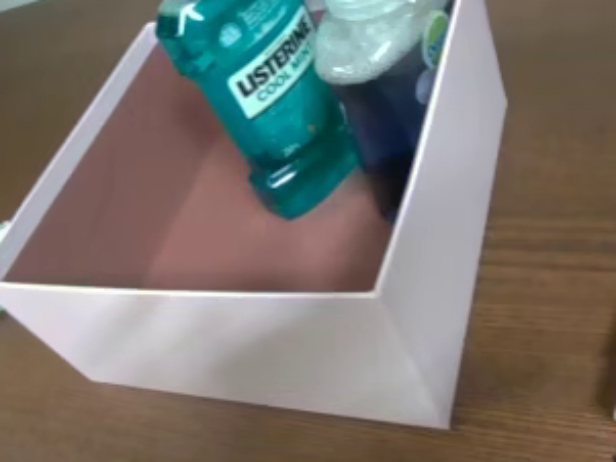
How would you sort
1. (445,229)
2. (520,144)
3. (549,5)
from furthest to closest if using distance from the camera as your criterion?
(549,5) > (520,144) > (445,229)

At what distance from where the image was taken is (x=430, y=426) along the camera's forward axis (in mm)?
263

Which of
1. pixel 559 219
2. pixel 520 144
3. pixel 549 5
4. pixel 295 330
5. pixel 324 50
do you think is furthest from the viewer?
pixel 549 5

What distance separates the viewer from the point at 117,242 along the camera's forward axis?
0.364 meters

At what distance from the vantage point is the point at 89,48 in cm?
65.4

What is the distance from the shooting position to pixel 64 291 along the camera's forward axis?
0.259 meters

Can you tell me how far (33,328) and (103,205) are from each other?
0.258ft

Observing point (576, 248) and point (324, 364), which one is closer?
point (324, 364)

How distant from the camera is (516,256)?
303 mm

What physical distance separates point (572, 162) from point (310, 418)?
173mm

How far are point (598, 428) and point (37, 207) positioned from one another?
10.23 inches

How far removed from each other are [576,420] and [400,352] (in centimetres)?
7.7

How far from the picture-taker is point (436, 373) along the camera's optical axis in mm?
249

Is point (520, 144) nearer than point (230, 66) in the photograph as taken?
No

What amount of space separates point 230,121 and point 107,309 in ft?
0.376

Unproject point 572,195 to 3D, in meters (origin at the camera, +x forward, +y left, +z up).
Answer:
(0.313, -0.120, 0.016)

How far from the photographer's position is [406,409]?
258mm

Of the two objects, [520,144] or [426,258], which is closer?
[426,258]

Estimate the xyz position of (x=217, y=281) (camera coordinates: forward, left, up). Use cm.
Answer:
(36.3, 5.0, -2.8)

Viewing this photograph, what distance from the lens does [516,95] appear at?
1.215ft

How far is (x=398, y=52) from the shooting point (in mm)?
268

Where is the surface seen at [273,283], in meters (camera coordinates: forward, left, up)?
(0.347, 0.019, -0.027)

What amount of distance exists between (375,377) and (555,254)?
108 millimetres
